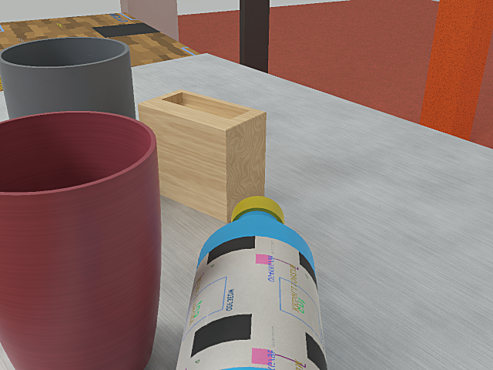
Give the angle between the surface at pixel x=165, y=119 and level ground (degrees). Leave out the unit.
90
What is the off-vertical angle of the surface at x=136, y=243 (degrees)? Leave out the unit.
2
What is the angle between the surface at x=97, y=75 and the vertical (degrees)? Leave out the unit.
0
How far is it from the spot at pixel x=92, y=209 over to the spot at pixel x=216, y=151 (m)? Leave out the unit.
0.163
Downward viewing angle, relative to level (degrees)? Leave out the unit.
28
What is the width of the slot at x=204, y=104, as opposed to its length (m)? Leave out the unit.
0.021
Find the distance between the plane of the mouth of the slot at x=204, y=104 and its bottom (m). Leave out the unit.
0.008
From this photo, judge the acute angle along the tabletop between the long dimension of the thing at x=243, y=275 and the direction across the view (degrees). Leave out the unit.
88
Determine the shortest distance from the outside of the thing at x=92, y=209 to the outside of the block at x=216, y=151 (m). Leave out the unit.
0.093
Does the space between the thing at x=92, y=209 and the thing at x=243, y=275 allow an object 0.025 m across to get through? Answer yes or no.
no
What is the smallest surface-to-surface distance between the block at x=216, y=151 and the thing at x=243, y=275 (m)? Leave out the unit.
0.042
